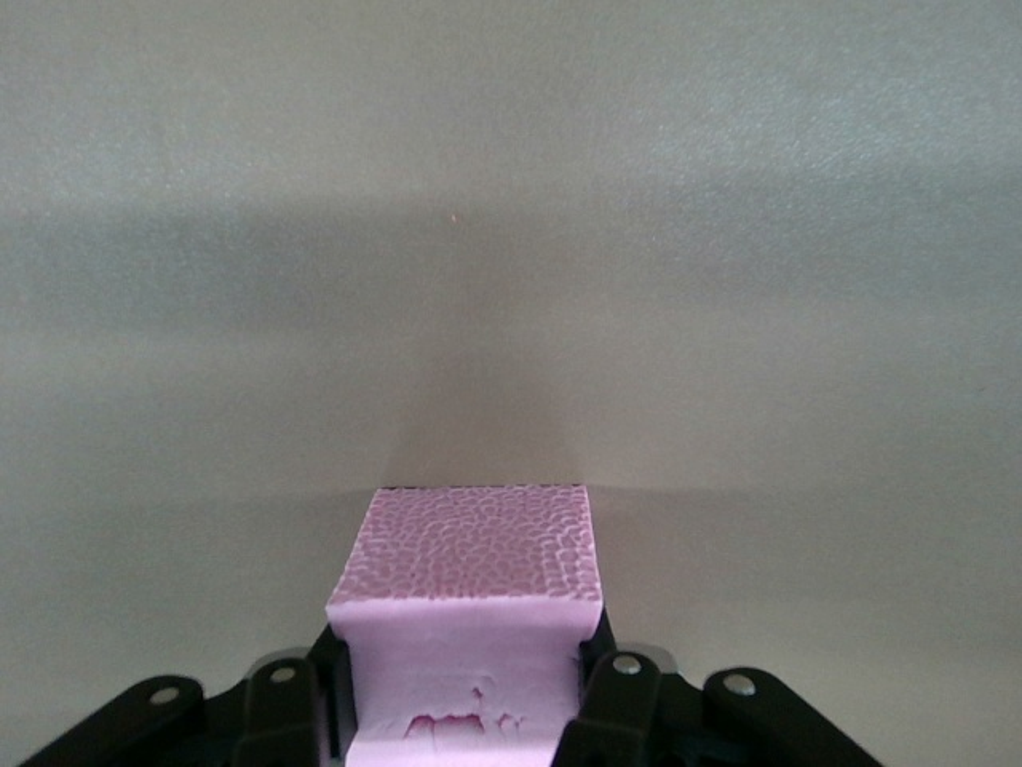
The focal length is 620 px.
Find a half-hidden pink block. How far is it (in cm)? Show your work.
Pixel: (467, 600)
Opposite edges: (332, 626), (594, 626)
Span in pixels = 594 − 332 = 262 px
Actual span ≈ 5.3 cm
Depth = focal length × actual span ÷ span in pixels = 620 × 5.3 ÷ 262 = 12.5 cm
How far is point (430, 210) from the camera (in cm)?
15.9
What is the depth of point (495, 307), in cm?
16.5
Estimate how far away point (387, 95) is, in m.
0.151
